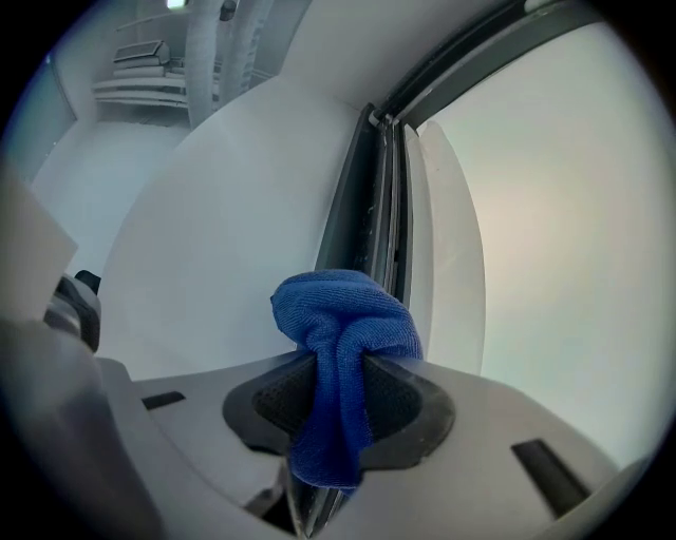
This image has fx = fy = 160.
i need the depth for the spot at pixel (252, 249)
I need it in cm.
roughly 17.0 centimeters
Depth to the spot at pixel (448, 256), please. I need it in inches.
roughly 6.4 inches
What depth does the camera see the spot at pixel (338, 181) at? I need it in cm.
roughly 24.3 centimeters
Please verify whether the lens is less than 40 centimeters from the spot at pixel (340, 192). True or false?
true
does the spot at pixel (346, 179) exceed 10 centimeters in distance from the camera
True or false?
true
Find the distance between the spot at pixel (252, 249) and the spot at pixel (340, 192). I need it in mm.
roughly 138 millimeters
